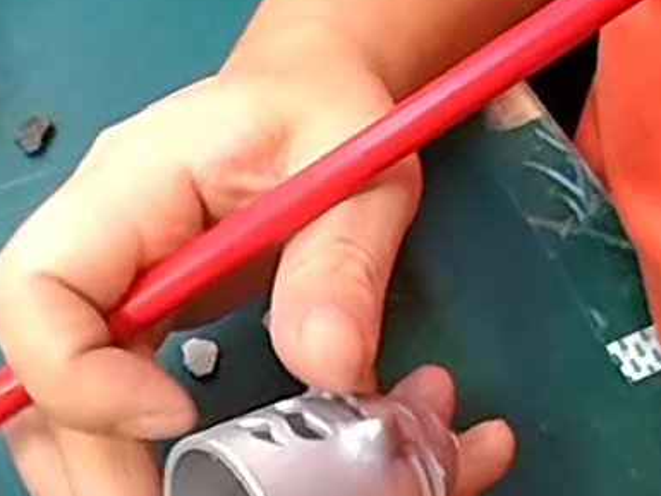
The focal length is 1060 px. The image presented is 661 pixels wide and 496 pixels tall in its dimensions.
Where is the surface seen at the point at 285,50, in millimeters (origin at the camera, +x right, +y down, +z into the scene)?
(-10, -45, 243)

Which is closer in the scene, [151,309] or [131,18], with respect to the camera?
[151,309]

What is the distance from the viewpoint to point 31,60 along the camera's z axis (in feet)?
1.13

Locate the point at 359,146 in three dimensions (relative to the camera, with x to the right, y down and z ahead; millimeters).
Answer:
(5, -19, 199)

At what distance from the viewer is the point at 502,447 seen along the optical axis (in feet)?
0.73

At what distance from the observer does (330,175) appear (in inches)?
7.81

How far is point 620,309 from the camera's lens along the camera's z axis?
0.31 metres

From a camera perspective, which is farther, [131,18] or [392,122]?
[131,18]

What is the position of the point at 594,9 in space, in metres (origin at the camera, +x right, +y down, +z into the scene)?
(0.049, -0.044, 0.200)

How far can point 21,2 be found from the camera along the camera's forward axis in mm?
356

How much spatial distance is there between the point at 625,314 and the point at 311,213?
14.0 centimetres

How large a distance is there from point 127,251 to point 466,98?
0.226 ft

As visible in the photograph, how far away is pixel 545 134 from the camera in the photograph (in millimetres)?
334

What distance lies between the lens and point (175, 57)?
0.35 metres

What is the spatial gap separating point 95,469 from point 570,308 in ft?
0.53

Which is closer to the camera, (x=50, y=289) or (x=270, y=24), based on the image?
(x=50, y=289)

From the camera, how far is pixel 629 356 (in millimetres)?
300

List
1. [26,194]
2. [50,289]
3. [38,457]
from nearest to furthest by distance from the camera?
[50,289] → [38,457] → [26,194]

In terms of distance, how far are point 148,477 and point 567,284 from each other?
0.16 metres

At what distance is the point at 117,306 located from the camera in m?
0.20

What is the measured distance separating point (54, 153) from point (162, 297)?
0.15 meters

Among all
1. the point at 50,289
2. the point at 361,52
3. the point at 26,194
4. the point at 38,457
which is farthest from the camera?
the point at 26,194

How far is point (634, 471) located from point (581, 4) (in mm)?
139
